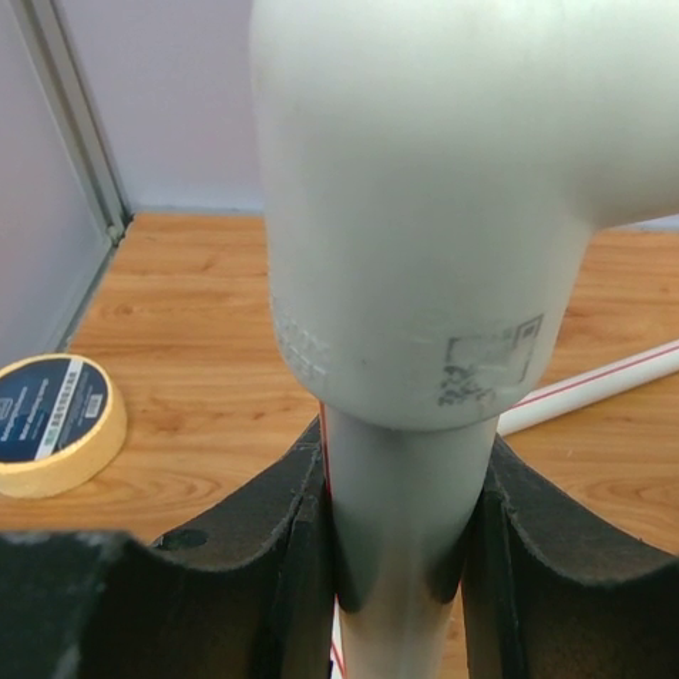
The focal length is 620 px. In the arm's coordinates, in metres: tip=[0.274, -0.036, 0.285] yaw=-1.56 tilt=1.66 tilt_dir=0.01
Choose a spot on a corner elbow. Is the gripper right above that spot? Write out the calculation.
Corner elbow: at (480, 184)
Where the gripper would land: below the picture
Gap right in the picture: about 0.005 m
Gap up in the picture: about -0.046 m (as if seen from straight overhead; perspective puts the point's pixel above the landing spot)
Picture right, in the arm's axes = (cos(yaw), sin(yaw)) = (cos(-1.56), sin(-1.56)) = (0.011, -1.000)
Picture up, in the arm's axes = (-sin(yaw), cos(yaw)) = (1.000, 0.011)
Move = gap right * picture right + gap up * picture up = 0.005 * (0.011, -1.000) + (-0.046) * (1.000, 0.011) = (-0.046, -0.006) m
New position = tip + move = (0.274, -0.036) + (-0.046, -0.006) = (0.228, -0.042) m
Distance to move = sqrt((-0.046)^2 + (-0.006)^2) = 0.046 m
Lined up (within 0.02 m)? 0.046 >= 0.02, so no
